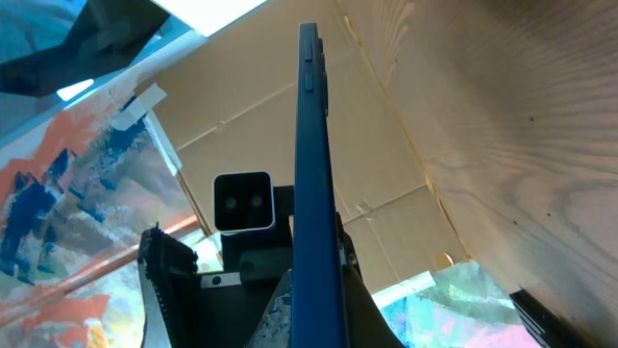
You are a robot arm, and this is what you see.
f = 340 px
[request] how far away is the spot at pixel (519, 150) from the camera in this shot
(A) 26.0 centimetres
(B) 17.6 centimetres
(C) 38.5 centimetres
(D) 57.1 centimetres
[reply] A
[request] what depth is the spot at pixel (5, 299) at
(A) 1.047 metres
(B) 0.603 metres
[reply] A
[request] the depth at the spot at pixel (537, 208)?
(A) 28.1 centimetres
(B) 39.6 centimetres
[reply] A
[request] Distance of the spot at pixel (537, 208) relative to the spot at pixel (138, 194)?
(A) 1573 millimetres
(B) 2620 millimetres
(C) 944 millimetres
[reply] C
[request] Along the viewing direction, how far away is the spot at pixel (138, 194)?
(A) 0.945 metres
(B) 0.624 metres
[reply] A
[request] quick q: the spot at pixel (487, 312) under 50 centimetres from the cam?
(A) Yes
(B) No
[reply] B
